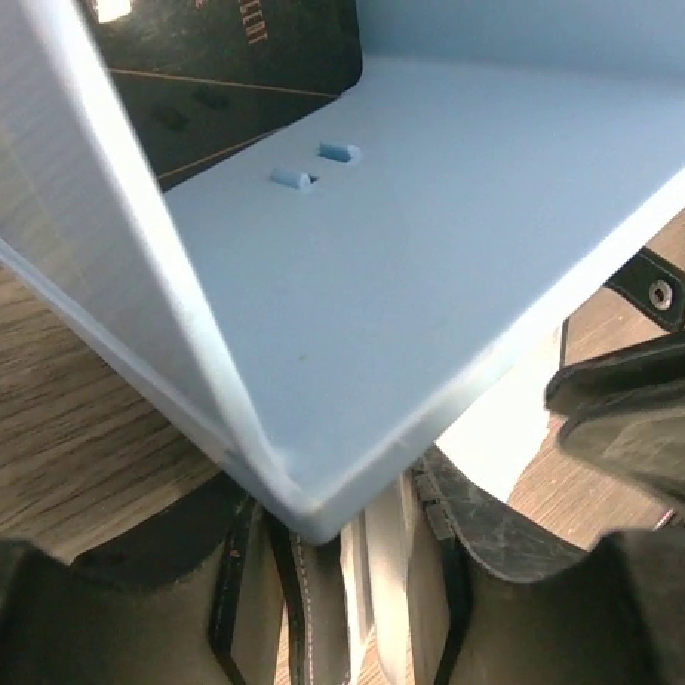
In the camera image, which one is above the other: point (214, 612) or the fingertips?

The fingertips.

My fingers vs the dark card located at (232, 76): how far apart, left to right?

1.4 cm left.

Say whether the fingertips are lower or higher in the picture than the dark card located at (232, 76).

Lower.

